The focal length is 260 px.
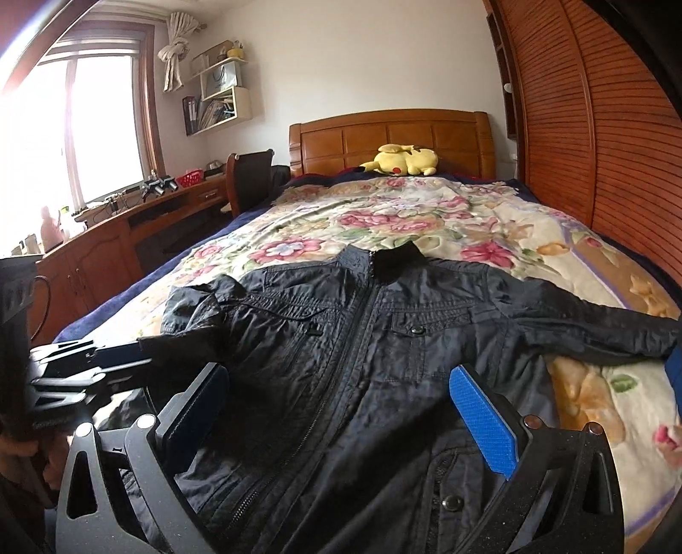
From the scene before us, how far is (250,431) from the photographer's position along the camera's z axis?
19.7 cm

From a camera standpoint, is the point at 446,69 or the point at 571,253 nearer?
the point at 571,253

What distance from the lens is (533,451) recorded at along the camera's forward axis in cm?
5.1

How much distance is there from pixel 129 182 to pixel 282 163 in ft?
3.943

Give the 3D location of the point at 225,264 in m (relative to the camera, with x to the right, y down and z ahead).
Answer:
(-0.308, -0.066, 0.656)

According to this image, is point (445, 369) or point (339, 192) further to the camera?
point (339, 192)

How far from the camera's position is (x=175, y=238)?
1462mm

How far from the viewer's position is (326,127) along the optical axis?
1.675 metres

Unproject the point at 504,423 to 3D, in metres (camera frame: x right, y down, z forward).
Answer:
(0.051, 0.042, 0.067)

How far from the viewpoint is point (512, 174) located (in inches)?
59.41

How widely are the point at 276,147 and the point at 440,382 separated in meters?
2.169

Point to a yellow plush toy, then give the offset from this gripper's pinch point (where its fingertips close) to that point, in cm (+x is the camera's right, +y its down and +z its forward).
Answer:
(401,161), offset (34.0, -80.3, 132.4)

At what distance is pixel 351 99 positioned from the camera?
1595 millimetres

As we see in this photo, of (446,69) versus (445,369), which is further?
(446,69)

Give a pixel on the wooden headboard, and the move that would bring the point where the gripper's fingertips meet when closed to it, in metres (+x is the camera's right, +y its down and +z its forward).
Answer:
[392,137], offset (0.327, -1.067, 1.459)

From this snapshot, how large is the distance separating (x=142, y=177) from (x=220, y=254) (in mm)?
1450

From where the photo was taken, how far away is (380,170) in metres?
1.524

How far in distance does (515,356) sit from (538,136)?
134.5cm

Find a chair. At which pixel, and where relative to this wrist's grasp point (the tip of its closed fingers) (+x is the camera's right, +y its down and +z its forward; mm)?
(249, 179), offset (-529, -659, 1237)

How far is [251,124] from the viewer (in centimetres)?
183.0

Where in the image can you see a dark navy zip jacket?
(371, 341)
